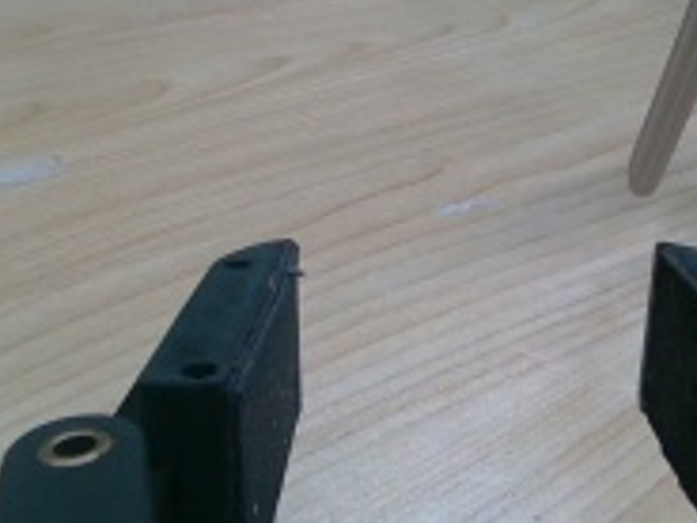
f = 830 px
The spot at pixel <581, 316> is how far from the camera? Approximately 20.5 cm
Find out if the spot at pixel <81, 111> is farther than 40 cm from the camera No
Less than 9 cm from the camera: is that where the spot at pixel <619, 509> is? No
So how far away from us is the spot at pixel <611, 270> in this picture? Approximately 22.2 cm
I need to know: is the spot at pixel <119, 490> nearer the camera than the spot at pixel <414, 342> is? Yes
